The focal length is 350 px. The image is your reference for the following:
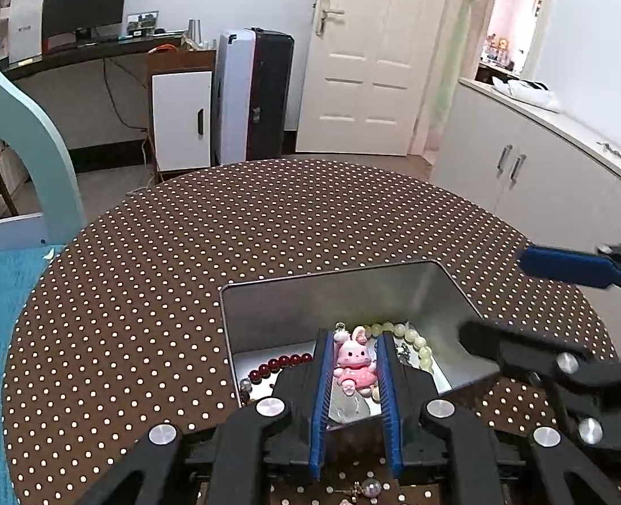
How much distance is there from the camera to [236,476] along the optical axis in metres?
0.053

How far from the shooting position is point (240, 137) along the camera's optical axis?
1.678 metres

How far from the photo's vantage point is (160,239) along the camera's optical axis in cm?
32.0

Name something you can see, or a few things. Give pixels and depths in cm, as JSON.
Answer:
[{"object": "dotted tablecloth", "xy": [125, 318], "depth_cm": 24.2}, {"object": "pink bunny charm", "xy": [351, 361], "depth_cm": 22.1}]

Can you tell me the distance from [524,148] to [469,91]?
0.343 m

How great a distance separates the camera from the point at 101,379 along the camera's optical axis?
0.198 m

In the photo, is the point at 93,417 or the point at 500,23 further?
the point at 500,23

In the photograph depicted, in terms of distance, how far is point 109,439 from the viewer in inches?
6.54

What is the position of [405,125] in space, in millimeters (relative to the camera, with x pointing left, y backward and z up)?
(-646, -2275, 888)

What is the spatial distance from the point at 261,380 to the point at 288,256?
0.434ft

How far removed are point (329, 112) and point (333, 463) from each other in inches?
85.72

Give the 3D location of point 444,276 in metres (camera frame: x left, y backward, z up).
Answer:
(-0.087, -0.217, -0.016)

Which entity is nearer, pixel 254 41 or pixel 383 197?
pixel 383 197

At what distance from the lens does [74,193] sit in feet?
2.010

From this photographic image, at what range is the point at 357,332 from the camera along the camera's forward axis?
241mm

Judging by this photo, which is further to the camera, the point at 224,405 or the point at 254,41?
the point at 254,41

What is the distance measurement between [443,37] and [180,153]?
5.862 feet

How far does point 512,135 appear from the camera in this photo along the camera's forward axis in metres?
0.957
